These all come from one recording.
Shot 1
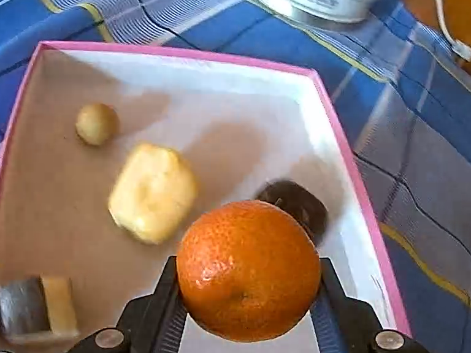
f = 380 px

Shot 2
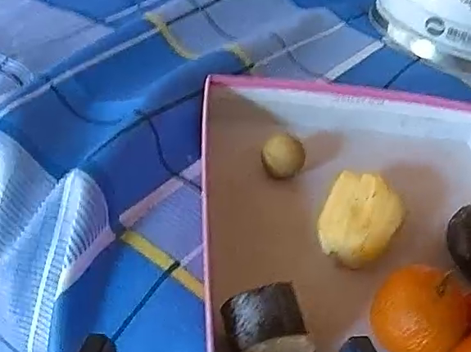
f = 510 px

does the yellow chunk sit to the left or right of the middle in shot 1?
left
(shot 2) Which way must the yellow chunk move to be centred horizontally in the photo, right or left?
left
